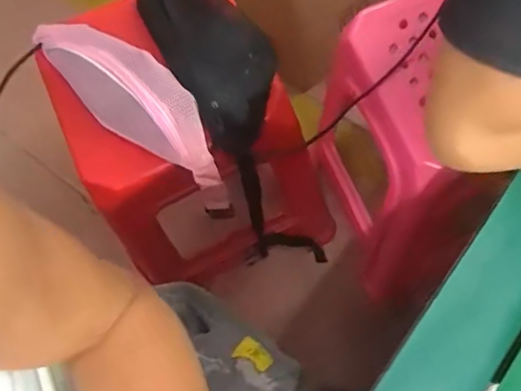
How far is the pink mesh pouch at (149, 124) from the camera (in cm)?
66.3
